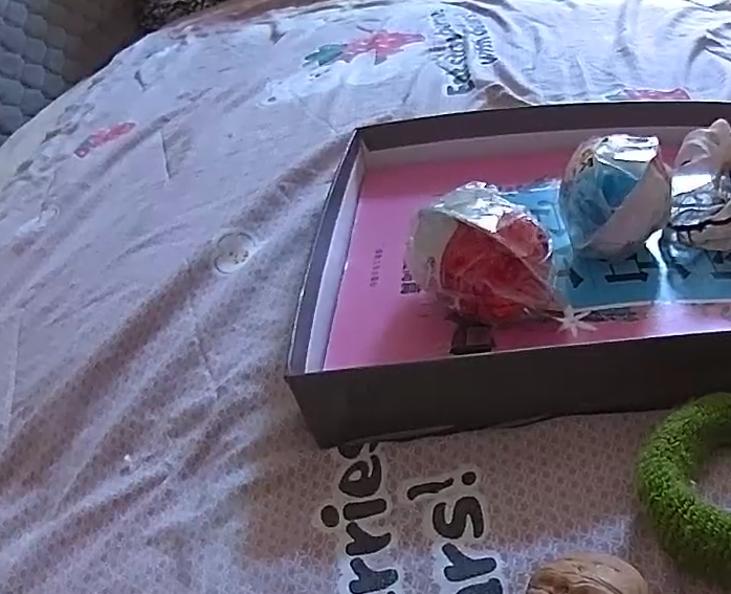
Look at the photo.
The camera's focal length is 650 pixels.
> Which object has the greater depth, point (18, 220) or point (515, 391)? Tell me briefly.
point (18, 220)
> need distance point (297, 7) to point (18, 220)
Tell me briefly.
approx 493mm
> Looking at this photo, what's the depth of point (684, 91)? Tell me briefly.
Estimated at 446mm.
